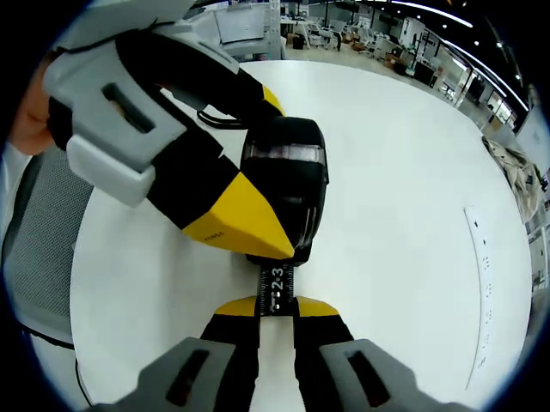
Of the surface at 369,214 and the case at pixel 288,184, which lies nearer to the camera?
It looks like the case at pixel 288,184 is nearer.
what is distance of the surface at 331,81 to the camera
(in cm)
I'd say 28.9 centimetres.
Estimate the distance from the camera to the surface at 278,305. (in cm)
It's about 10.7 centimetres away.
What's the depth of the surface at 401,276 in this frame (cm)?
I'd estimate 12.8 centimetres.
Between the surface at 188,318 and the surface at 332,134, which is further from where the shot was taken?
The surface at 332,134 is further away.
Estimate depth: the surface at 322,264. (in cm)
About 13.7 centimetres from the camera.
The case at pixel 288,184 is how far from the surface at 322,264 (cm)?
The distance is about 8.6 centimetres.
